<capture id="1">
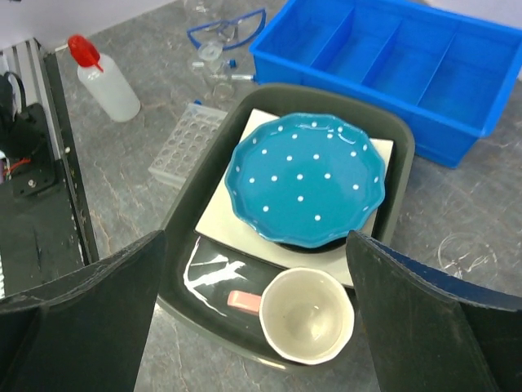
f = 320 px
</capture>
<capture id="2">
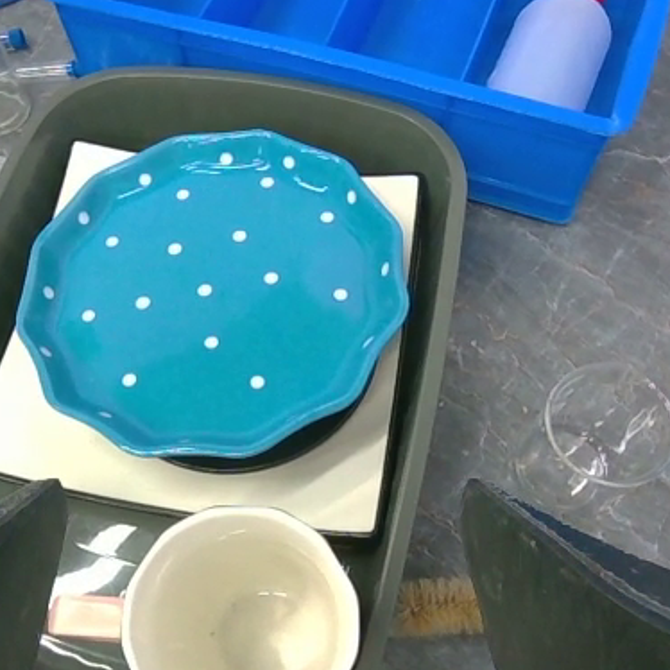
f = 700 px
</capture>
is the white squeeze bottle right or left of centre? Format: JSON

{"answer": "right"}

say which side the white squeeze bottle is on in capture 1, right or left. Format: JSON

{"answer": "left"}

